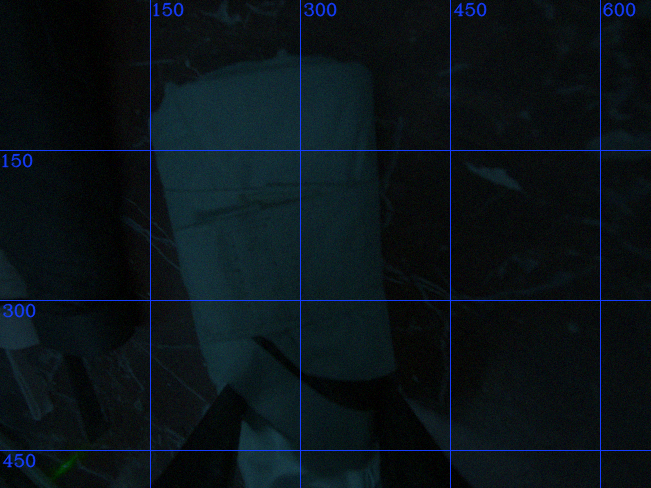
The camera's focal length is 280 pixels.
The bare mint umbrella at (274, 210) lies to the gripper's left.
